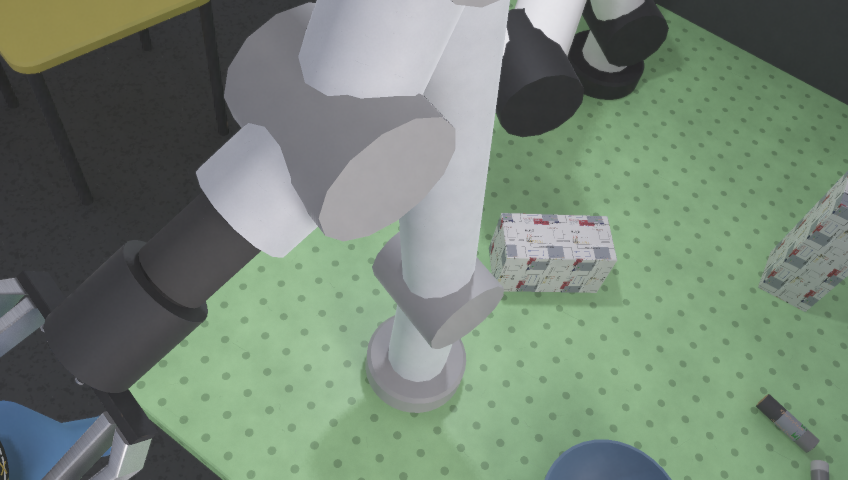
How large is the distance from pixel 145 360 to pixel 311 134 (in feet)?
0.503

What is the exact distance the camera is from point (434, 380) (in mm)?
798

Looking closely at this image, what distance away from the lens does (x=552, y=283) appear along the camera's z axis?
0.899 meters

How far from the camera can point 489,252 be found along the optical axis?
3.071 ft

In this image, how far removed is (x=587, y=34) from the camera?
3.730ft

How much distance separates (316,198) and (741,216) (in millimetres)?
830

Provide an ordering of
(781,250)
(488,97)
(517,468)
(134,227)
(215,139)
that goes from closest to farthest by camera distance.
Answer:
(488,97) < (517,468) < (781,250) < (134,227) < (215,139)

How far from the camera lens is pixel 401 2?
31.5 centimetres

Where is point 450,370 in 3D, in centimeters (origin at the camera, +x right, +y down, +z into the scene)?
(2.9, 14.0, 80.7)

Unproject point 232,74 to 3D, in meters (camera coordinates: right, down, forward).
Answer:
(-0.095, -0.082, 0.371)

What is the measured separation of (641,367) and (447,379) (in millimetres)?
242

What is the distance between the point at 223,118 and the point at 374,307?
47.09 inches

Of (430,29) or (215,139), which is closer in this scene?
(430,29)

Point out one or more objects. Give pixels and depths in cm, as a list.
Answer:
- battery [787,423]: 84.0 cm

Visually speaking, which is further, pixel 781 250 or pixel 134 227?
pixel 134 227

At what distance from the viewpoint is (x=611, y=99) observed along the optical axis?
110.9 centimetres

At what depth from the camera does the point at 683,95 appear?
3.742 feet

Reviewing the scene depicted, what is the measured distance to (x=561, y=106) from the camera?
787mm
